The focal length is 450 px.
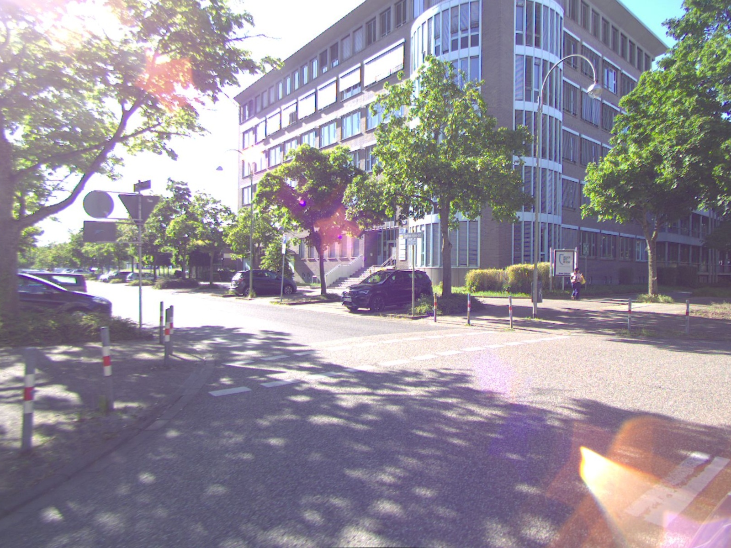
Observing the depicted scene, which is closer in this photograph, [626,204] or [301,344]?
[301,344]

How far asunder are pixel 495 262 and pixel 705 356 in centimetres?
2070

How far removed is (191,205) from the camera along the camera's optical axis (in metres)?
42.0

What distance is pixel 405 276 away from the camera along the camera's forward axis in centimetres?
1877

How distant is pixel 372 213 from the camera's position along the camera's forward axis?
77.3ft

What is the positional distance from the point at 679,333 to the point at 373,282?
10269 mm

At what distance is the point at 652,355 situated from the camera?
322 inches

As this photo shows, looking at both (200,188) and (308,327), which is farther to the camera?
(200,188)

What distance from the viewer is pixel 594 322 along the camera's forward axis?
1336 cm

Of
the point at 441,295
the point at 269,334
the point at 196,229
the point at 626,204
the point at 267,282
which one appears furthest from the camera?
the point at 196,229

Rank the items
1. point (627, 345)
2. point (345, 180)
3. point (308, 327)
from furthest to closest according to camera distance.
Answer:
point (345, 180)
point (308, 327)
point (627, 345)

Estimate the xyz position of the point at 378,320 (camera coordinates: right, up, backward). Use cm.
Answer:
(43, -144, -1449)

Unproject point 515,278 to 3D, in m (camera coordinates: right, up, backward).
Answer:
(7.93, -0.22, -23.82)

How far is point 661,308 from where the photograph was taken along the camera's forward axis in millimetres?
17013

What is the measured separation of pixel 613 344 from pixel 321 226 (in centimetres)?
1680

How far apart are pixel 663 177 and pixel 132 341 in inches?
902

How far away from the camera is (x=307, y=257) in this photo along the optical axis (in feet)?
154

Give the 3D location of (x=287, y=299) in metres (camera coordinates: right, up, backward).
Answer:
(-4.02, -1.26, -23.59)

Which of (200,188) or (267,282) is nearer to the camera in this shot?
(267,282)

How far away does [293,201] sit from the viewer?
23.9 meters

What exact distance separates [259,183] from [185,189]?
22288 millimetres

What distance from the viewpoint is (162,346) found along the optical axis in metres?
9.04

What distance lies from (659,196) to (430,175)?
1267 centimetres
